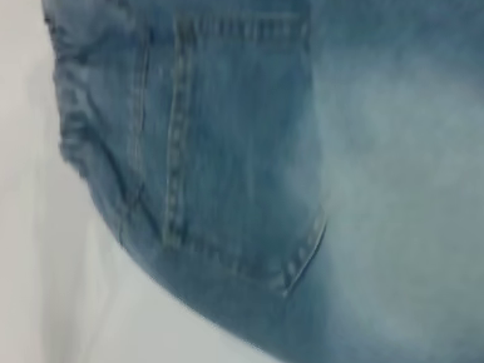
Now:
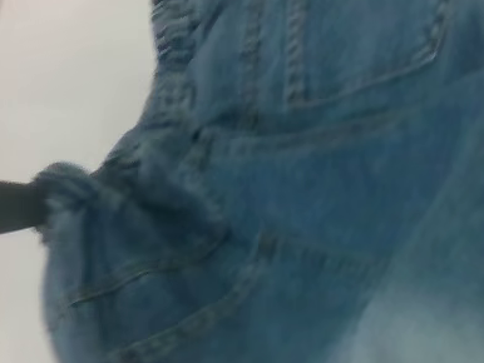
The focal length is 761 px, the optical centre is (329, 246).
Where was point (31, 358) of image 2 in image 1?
[22, 238]
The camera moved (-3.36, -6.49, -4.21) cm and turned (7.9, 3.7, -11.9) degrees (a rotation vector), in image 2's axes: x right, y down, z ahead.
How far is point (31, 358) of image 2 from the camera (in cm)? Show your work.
Match in image 1: (22, 238)
Lens distortion: small
Corrected for the turn = (22, 238) rotated by (-7.9, -3.7, 11.9) degrees = (-40, 273)
Shift in y = 273 − 358 = -85 px
Pixels from centre = 273 − 246 = 27 px
Depth = (focal length × move down − pixels from centre × move ahead) / shift = (761 × (-6.49) − 27 × (-4.21)) / (-85) = (-4938.89 − (-113.67)) / (-85) = -4825.22 / (-85) = 56.8 cm
